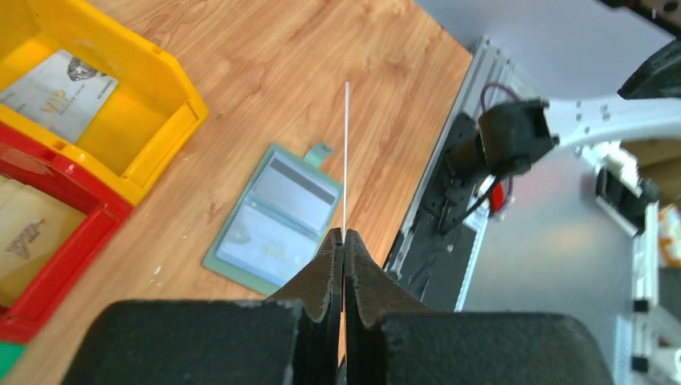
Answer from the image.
**Say whether point (367, 95) sits closer to the lens than point (73, 139) does.**
no

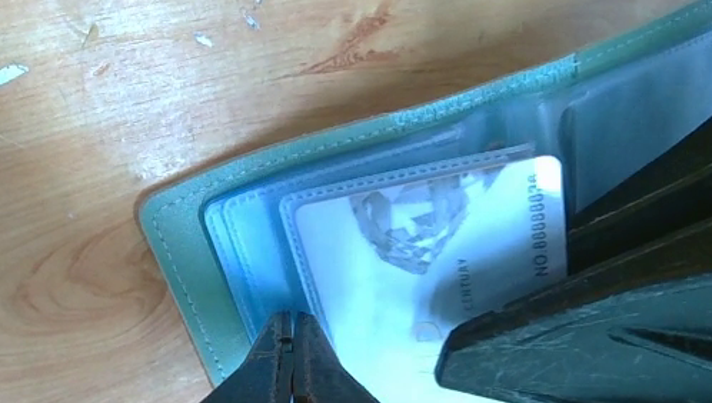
**Say whether point (373, 113) sits closer to the lens than point (82, 125) does.**
no

